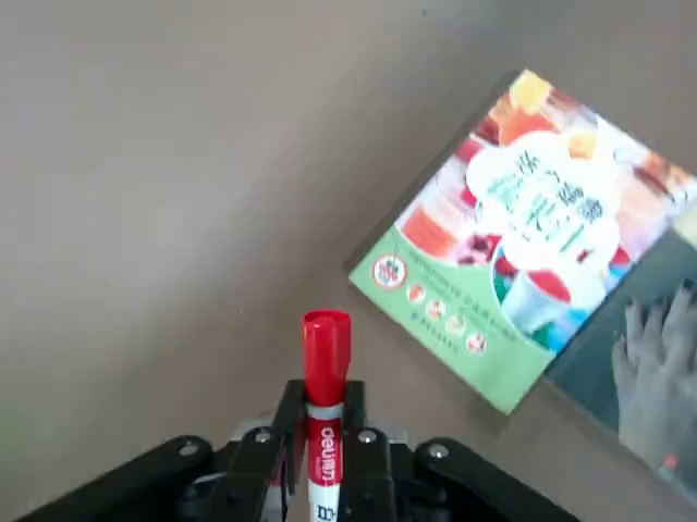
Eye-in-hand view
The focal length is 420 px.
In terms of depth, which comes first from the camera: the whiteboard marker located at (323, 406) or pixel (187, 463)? pixel (187, 463)
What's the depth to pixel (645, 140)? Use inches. 14.1 in
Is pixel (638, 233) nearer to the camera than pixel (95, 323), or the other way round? pixel (638, 233)
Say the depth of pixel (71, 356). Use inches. 16.3 in
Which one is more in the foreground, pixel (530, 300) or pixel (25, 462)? pixel (530, 300)
